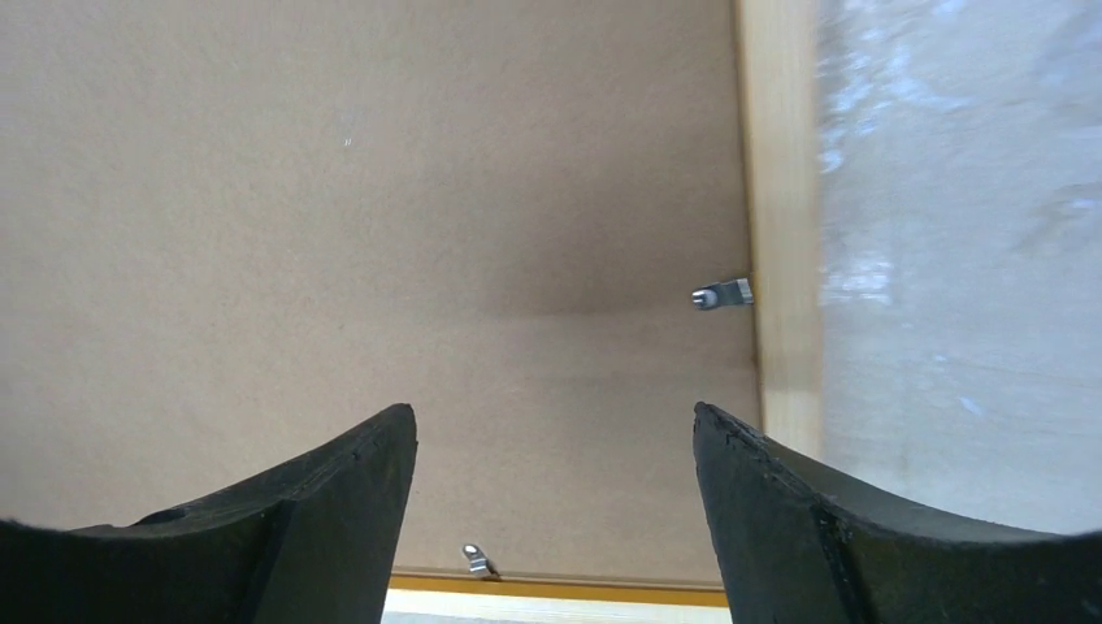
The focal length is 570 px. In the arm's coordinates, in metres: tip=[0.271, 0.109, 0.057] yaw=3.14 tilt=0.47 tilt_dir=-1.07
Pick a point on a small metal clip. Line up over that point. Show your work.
Small metal clip: pixel (480, 562)
Where the gripper would land: (587, 347)
Gap right in the image ≈ -0.046 m
Gap up in the image ≈ -0.110 m
Image right, in the arm's axes = (cos(yaw), sin(yaw)) = (cos(3.14), sin(3.14)) = (-1.000, 0.002)
Image up, in the arm's axes = (-sin(yaw), cos(yaw)) = (-0.002, -1.000)
Move = gap right · image right + gap up · image up = -0.046 · (-1.000, 0.002) + (-0.110) · (-0.002, -1.000) = (0.046, 0.110) m
New position = tip + move = (0.271, 0.109) + (0.046, 0.110) = (0.317, 0.219) m
Length of the move = √(0.046² + 0.110²) = 0.119 m
Already lined up (within 0.02 m)? 0.119 ≥ 0.02, so no
